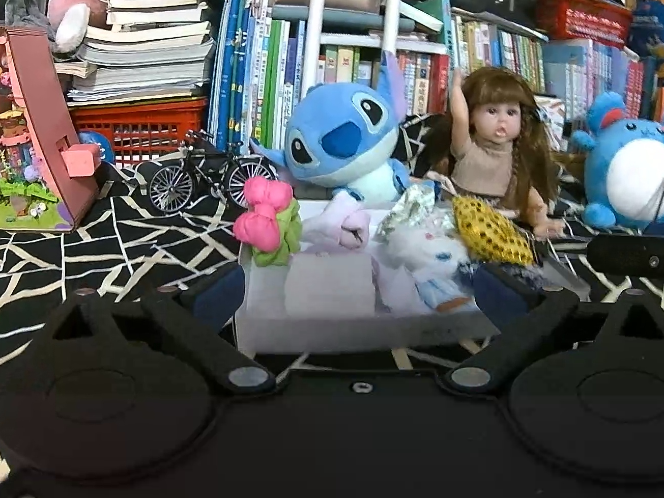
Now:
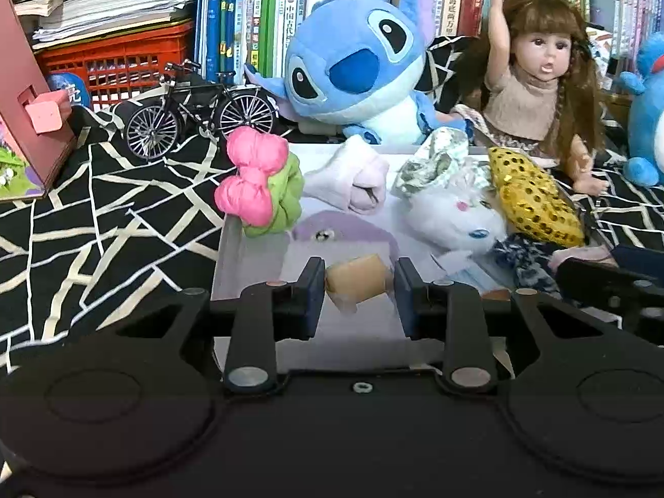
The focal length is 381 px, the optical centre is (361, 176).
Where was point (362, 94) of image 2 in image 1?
[348, 159]
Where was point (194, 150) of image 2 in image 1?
[205, 207]
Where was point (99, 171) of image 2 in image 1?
[122, 217]
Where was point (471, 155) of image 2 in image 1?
[439, 207]
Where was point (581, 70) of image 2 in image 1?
[532, 132]
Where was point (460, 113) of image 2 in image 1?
[430, 178]
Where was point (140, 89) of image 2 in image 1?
[159, 153]
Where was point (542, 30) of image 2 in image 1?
[494, 100]
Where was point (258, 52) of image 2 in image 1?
[261, 129]
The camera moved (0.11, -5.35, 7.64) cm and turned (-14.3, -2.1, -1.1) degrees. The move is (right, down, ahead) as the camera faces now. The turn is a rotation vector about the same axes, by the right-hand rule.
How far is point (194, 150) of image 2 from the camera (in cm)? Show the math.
Same point in image 1: (205, 207)
Lens distortion: too large to triangulate
Depth by eye ≈ 40.8 cm
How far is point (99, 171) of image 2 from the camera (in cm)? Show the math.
Same point in image 1: (122, 217)
Lens distortion: too large to triangulate
Depth by eye ≈ 35.1 cm
